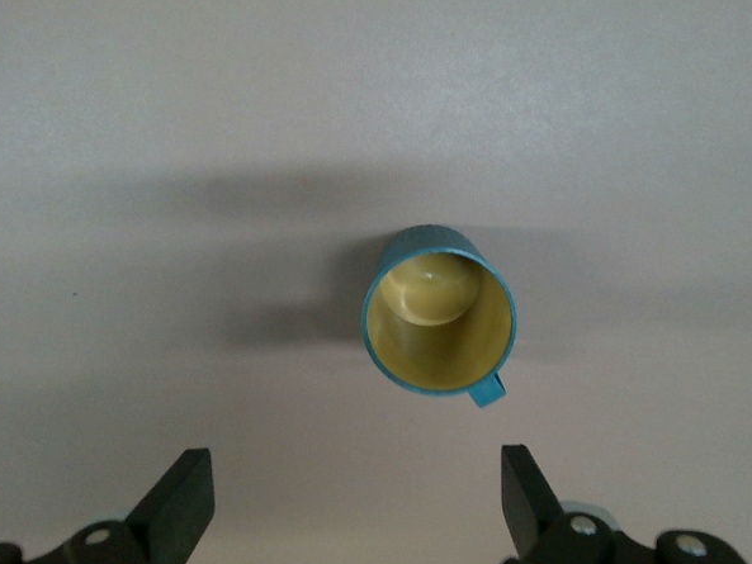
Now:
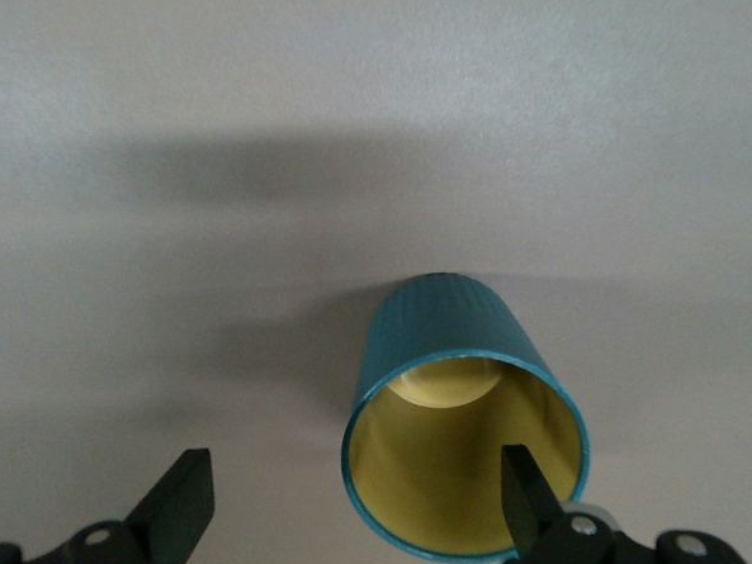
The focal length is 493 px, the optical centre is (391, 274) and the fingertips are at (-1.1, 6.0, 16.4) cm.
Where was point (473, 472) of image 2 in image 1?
[453, 355]
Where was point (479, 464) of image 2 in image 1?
[457, 351]
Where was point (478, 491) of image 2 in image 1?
[455, 363]
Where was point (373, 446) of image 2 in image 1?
[384, 334]
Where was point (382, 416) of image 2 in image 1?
[388, 324]
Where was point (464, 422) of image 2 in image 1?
[445, 330]
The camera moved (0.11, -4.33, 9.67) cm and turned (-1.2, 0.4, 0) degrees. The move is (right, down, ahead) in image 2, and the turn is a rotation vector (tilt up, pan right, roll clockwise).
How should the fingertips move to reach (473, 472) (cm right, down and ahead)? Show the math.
In image 1: (453, 355)
Lens distortion: small
Without the rotation = (453, 355) rotated by (1.2, -0.4, 0) degrees = (449, 344)
Parallax in y = 344 − 472 = -128 px
Pixels from centre = 344 − 274 = 70 px
Depth = (focal length × move down − pixels from centre × move ahead) / parallax = (493 × (-4.33) − 70 × 9.67) / (-128) = (-2134.69 − 676.9) / (-128) = -2811.59 / (-128) = 22.0 cm
Right of the camera = (x − centre x) × depth / focal length = (473 − 391) × 22.0 / 493 = 3.7 cm
Down from the camera = (y − centre y) × depth / focal length = (472 − 274) × 22.0 / 493 = 8.8 cm
From the fingertips = (right, down, depth) − fingertips = (3.7, 8.8, 22.0) − (-1.1, 6.0, 16.4) = (4.8, 2.8, 5.6) cm
If I closed now, would that point be between the fingertips? no
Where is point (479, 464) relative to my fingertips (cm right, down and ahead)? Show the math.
In image 1: (457, 351)
Lens distortion: small
Without the rotation = (457, 351) rotated by (1.2, -0.4, 0) degrees = (453, 340)
Parallax in y = 340 − 464 = -124 px
Pixels from centre = 340 − 274 = 66 px
Depth = (focal length × move down − pixels from centre × move ahead) / parallax = (493 × (-4.33) − 66 × 9.67) / (-124) = (-2134.69 − 638.22) / (-124) = -2772.91 / (-124) = 22.4 cm
Right of the camera = (x − centre x) × depth / focal length = (479 − 391) × 22.4 / 493 = 4.0 cm
Down from the camera = (y − centre y) × depth / focal length = (464 − 274) × 22.4 / 493 = 8.6 cm
From the fingertips = (right, down, depth) − fingertips = (4.0, 8.6, 22.4) − (-1.1, 6.0, 16.4) = (5.1, 2.6, 6.0) cm
If I closed now, would that point be between the fingertips? no
